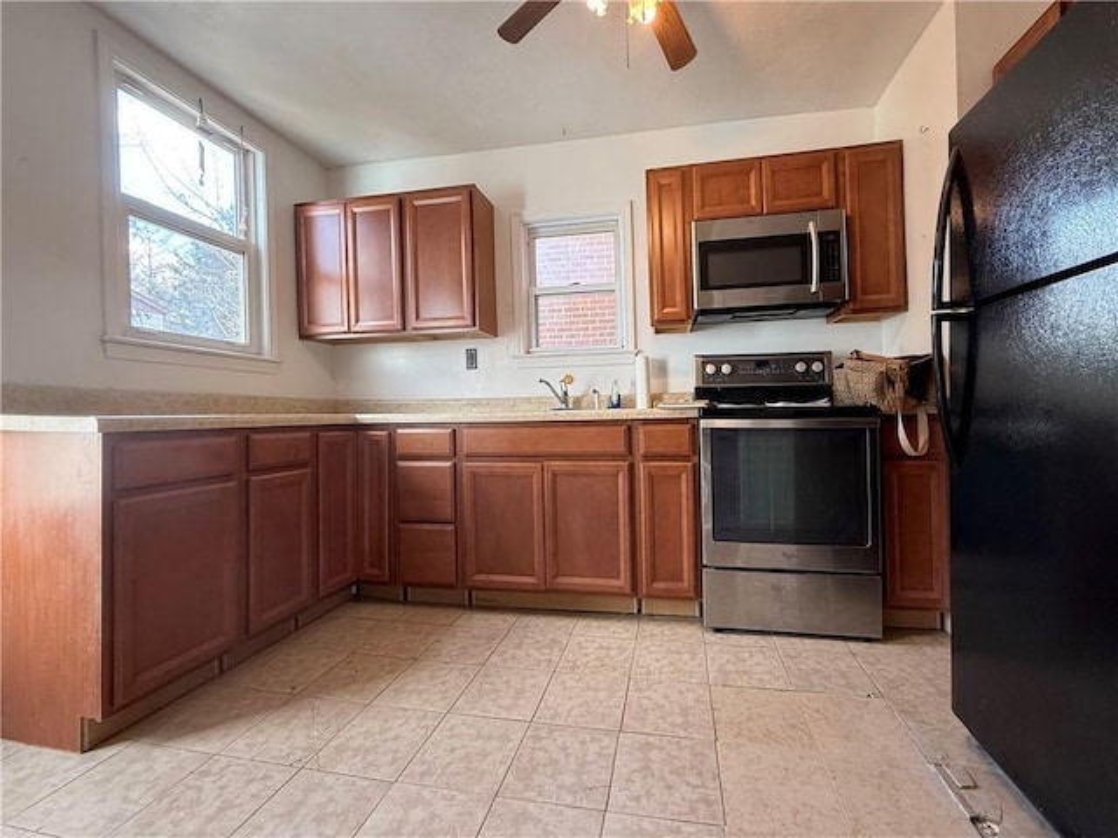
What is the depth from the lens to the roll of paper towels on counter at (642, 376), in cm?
277.5
